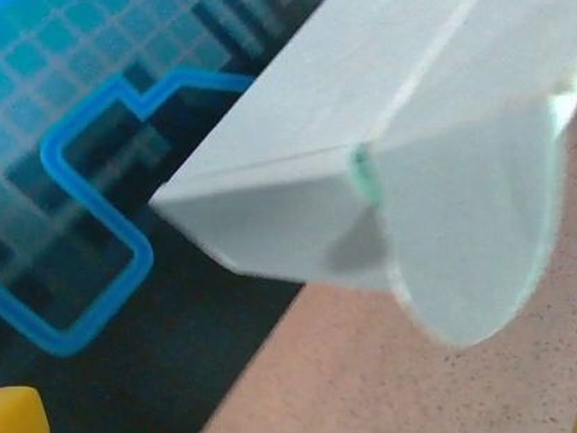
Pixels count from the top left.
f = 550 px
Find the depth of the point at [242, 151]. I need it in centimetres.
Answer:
Somewhere near 14.5 centimetres.
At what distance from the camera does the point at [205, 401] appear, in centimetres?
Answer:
Estimated at 53.2 centimetres.
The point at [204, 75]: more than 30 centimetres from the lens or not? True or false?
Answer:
True.
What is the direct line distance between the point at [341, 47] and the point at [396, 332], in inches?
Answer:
Around 12.1 inches.
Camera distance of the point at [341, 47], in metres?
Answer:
I'd say 0.150 metres.
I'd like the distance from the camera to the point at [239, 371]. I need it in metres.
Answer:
Looks like 0.554 metres.
